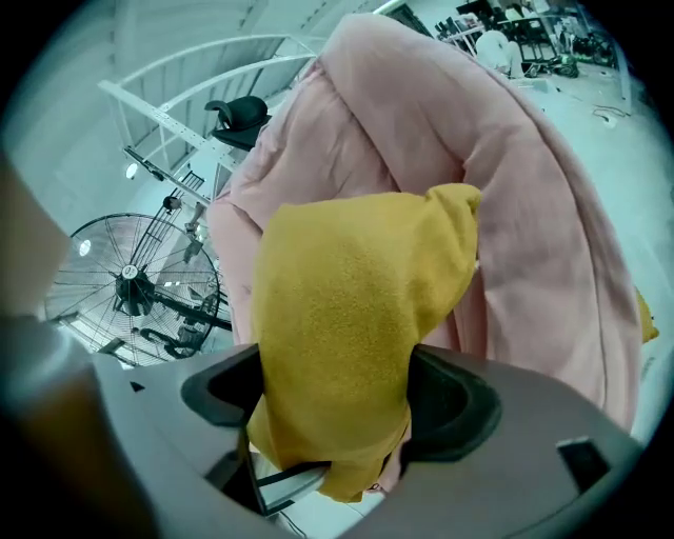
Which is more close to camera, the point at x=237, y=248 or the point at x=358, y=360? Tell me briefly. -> Should be the point at x=358, y=360.
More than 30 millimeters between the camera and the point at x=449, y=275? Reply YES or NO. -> YES
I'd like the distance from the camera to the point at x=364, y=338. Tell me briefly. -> Maybe 66 millimeters.
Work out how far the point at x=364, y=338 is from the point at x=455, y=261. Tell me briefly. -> Roughly 63 millimeters in a straight line.
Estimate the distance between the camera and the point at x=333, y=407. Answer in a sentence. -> The point at x=333, y=407 sits about 62 millimeters away.
